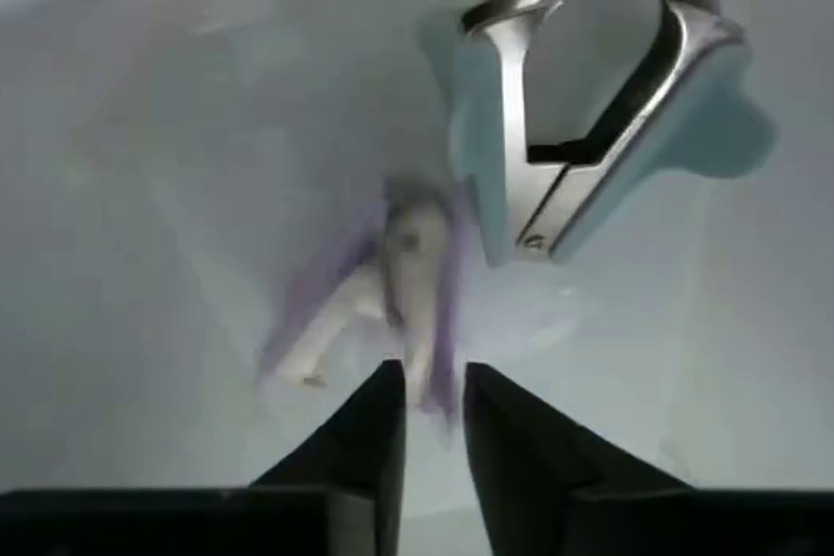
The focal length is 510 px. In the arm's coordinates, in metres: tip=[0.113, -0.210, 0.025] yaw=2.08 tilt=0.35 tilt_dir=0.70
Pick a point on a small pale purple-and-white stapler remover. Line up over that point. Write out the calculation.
Small pale purple-and-white stapler remover: pixel (380, 300)
Where the gripper would land: (416, 301)
Error right in the picture ≈ -0.009 m
Error up in the picture ≈ -0.001 m
Picture right, in the arm's axes = (cos(yaw), sin(yaw)) = (cos(2.08), sin(2.08)) = (-0.487, 0.873)
Picture up, in the arm's axes = (-sin(yaw), cos(yaw)) = (-0.873, -0.487)
Move = error right × picture right + error up × picture up = -0.009 × (-0.487, 0.873) + (-0.001) × (-0.873, -0.487) = (0.005, -0.007) m
Target = tip + move = (0.113, -0.210) + (0.005, -0.007) = (0.118, -0.217) m
Length of the move = √(0.005² + (-0.007)²) = 0.009 m
Lined up to begin with (within 0.02 m)? 0.009 < 0.02, so yes
